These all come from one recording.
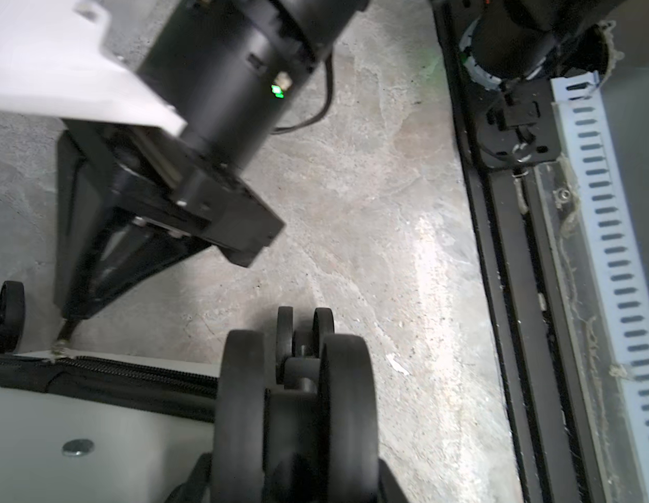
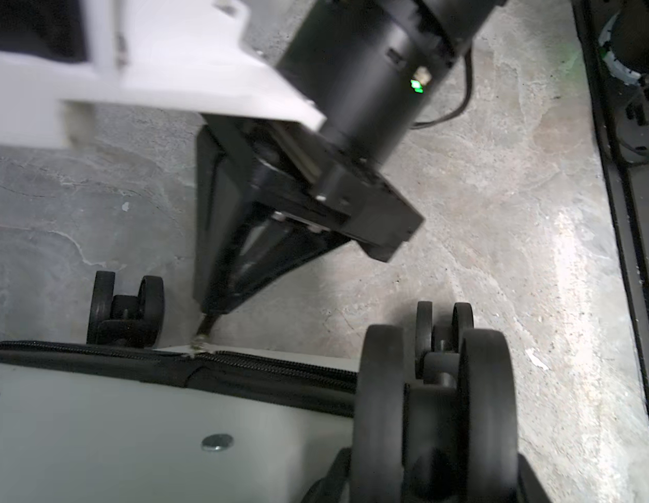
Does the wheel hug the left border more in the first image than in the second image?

yes

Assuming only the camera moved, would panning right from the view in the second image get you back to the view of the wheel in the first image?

yes

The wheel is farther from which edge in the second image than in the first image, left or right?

left

